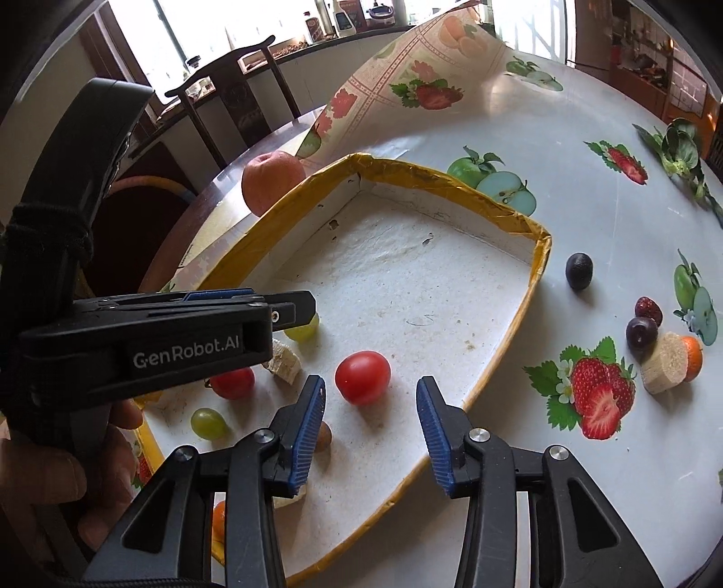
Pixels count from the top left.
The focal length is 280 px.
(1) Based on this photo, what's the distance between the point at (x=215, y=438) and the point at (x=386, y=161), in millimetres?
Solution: Just about 252 millimetres.
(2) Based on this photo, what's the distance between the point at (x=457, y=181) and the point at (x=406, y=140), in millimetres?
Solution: Just about 126 millimetres.
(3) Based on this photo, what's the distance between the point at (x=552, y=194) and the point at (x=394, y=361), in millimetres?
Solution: Just about 207 millimetres.
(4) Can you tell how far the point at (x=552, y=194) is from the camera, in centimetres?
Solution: The depth is 19.8 centimetres.
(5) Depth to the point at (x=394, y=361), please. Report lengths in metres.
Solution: It's roughly 0.174 metres from the lens.
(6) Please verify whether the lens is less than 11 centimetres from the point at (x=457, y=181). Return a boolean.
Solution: False
